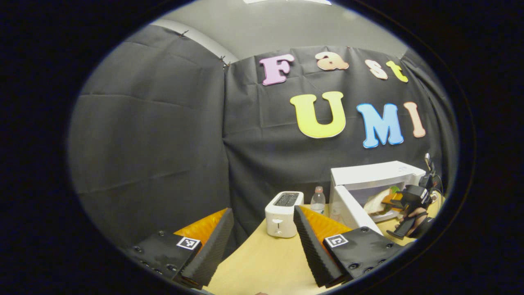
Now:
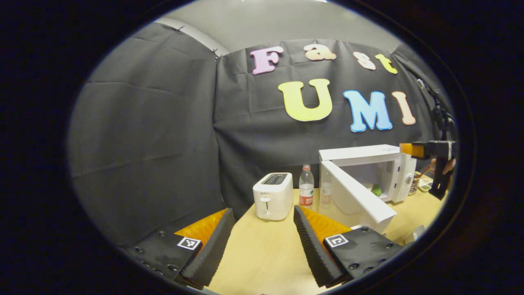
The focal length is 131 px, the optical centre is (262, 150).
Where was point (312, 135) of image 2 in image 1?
[324, 152]
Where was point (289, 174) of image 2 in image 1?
[300, 194]
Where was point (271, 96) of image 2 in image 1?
[282, 110]
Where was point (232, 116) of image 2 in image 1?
[242, 130]
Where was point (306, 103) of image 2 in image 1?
[319, 119]
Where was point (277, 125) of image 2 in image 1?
[289, 141]
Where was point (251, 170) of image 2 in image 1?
[261, 186]
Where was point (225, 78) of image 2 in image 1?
[235, 89]
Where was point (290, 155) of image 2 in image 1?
[302, 172]
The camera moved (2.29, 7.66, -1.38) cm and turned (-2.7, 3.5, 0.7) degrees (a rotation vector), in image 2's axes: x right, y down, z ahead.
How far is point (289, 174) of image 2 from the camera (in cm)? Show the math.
Match in image 1: (300, 194)
Lens distortion: too large to triangulate
Depth ≈ 59.9 cm
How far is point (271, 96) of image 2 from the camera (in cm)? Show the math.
Match in image 1: (282, 110)
Lens distortion: too large to triangulate
Depth ≈ 80.4 cm
